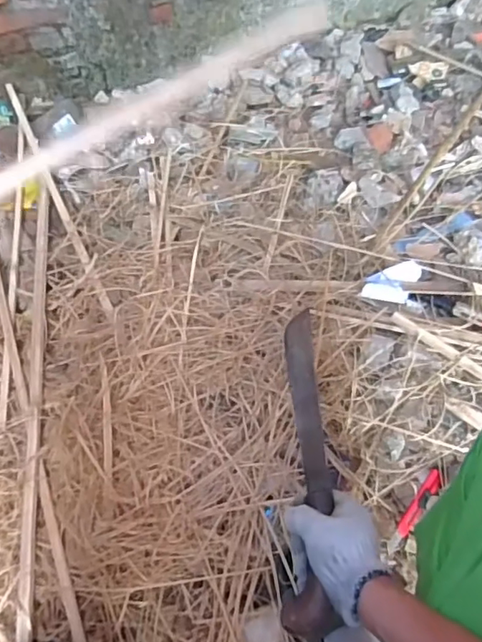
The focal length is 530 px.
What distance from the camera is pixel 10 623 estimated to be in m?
0.817

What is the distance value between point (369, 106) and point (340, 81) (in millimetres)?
140

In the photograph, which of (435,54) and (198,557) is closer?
(198,557)

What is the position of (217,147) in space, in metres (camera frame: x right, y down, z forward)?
(-0.055, -0.440, 1.349)

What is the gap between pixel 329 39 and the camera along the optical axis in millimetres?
1574

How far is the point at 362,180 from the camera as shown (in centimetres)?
123.5

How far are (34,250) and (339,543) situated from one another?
0.914m

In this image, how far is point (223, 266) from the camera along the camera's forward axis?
111.8 cm

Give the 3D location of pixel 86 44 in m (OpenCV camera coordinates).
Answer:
(-0.383, -0.697, 1.371)

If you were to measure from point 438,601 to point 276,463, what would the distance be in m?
0.404

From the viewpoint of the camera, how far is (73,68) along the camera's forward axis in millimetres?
1403

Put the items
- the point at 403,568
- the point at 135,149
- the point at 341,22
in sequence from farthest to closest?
the point at 341,22 > the point at 135,149 > the point at 403,568

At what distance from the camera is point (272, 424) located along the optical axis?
2.970ft

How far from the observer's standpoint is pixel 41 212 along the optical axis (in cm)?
120.5

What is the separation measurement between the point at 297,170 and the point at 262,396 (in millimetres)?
639

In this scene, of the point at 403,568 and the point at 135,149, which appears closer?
the point at 403,568

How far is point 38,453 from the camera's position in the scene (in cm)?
93.7

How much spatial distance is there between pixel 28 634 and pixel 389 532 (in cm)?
55.2

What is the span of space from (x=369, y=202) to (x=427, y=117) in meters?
0.399

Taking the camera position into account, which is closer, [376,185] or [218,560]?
[218,560]

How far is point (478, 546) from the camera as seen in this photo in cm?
47.9

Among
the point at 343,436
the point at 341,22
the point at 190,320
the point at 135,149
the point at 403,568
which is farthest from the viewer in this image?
the point at 341,22

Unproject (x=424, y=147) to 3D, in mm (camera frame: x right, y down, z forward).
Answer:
(470, -444, 1314)
